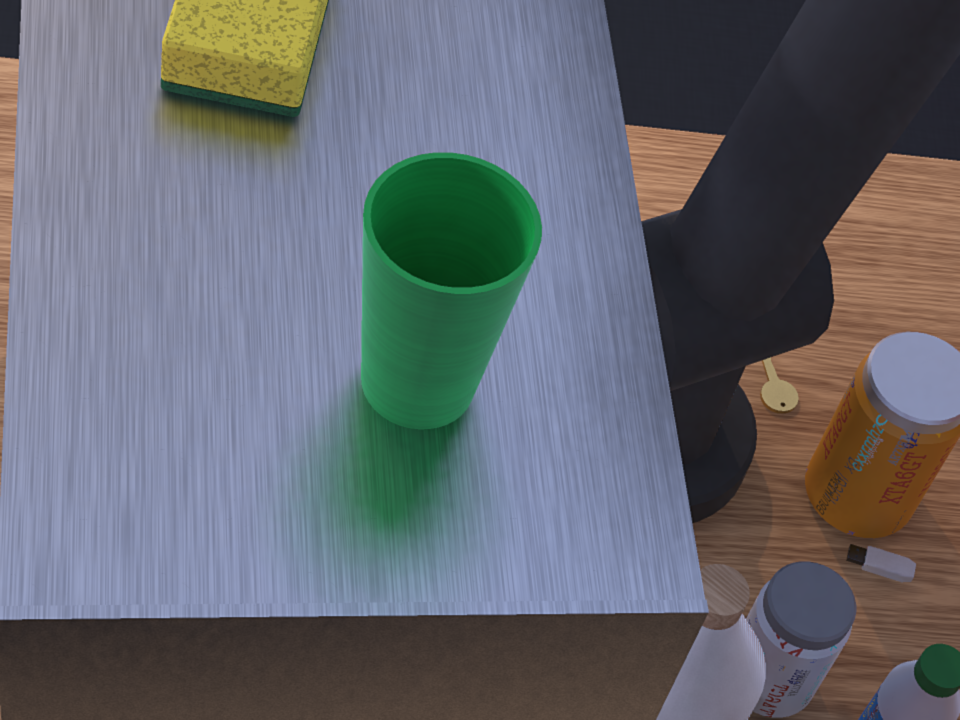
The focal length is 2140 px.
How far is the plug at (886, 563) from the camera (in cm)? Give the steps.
True size: about 4.6 cm
Edge pixels: (848, 552), (913, 572)
Size in the image = sqrt((913 - 848)^2 + (572 - 552)^2) = 68 px
Depth = focal length * true size / size in the image = 2140 * 4.6 / 68 = 144.8 cm
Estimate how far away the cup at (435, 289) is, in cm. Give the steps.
True size: about 6.6 cm
Edge pixels: (362, 289), (519, 291)
Size in the image = sqrt((519 - 362)^2 + (291 - 289)^2) = 157 px
Depth = focal length * true size / size in the image = 2140 * 6.6 / 157 = 90.0 cm
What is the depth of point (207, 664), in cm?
90.6
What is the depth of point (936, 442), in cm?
140.0
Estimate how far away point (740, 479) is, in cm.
148.0
